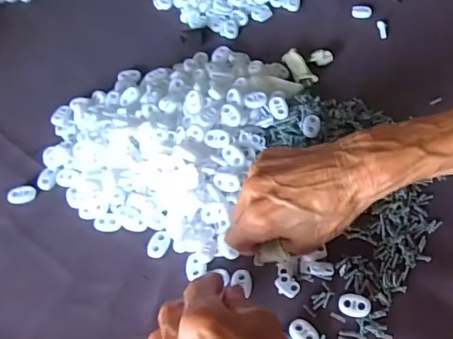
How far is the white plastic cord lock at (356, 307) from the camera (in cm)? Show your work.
Edges: (338, 306), (371, 306)
True size ≈ 2.4 cm
Size in the image = 371 - 338 = 33 px
Focal length ≈ 500 px
Depth = focal length * true size / size in the image = 500 * 2.4 / 33 = 36.4 cm
